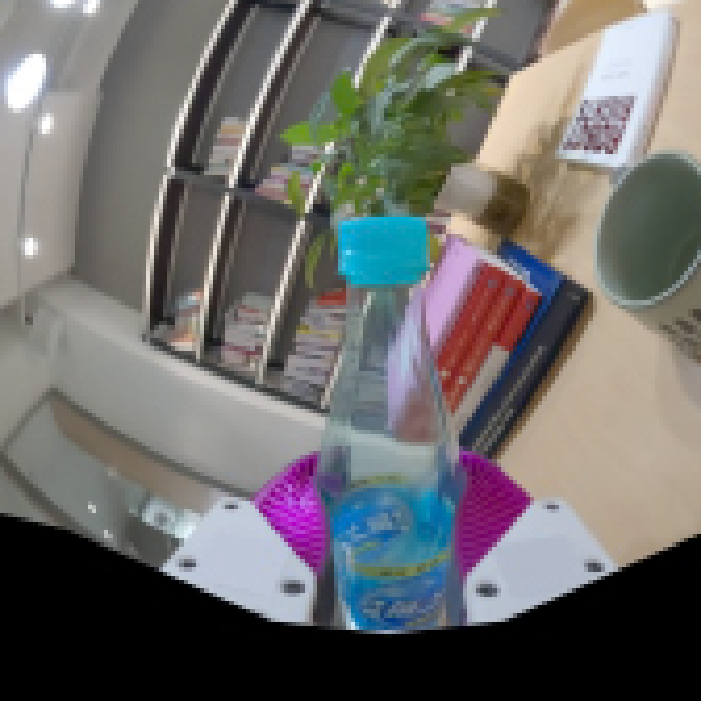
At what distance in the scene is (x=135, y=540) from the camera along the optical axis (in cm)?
284.8

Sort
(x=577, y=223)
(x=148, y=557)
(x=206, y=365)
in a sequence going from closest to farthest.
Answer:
(x=577, y=223) → (x=206, y=365) → (x=148, y=557)

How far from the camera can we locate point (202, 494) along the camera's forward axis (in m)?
2.593

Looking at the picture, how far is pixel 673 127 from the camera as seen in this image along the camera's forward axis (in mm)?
172

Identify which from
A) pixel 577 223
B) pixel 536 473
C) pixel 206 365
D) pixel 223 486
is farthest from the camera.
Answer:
pixel 223 486

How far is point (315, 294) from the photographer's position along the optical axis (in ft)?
6.927

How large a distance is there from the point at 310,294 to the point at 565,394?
1.909 metres

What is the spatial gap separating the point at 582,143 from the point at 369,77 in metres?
0.347

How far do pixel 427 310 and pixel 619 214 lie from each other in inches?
9.89

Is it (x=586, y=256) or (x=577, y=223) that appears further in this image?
(x=577, y=223)

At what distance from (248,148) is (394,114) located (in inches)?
56.88

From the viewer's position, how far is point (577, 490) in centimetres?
23.3

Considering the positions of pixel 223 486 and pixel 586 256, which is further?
pixel 223 486

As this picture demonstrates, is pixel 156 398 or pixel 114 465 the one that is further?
pixel 114 465

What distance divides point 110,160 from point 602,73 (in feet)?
8.757

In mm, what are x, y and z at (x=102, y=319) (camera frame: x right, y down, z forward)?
(-1751, -149, 2099)

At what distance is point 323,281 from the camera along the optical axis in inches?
81.47

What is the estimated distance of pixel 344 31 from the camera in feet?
4.486

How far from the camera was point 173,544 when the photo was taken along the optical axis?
291.2cm

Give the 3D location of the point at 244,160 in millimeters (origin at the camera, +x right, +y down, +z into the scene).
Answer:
(-540, -893, 1541)

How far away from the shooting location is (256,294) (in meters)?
2.158

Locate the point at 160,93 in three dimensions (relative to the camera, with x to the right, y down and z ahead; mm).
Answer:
(-1239, -1494, 1578)

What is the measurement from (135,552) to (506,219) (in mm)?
4185
